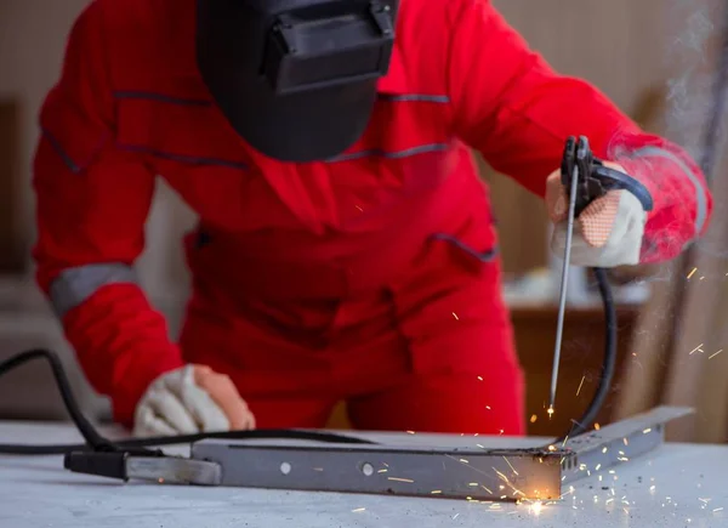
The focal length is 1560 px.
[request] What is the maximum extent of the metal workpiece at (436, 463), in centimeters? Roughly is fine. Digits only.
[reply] 44
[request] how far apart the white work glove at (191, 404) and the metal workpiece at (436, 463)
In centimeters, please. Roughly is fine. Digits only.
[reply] 49
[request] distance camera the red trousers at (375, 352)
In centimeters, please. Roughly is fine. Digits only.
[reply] 207
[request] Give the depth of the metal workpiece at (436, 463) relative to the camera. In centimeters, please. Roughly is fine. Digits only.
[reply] 144
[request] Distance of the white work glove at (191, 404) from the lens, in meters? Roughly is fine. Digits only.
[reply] 1.84
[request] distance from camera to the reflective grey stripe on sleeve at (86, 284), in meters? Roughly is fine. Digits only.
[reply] 1.99
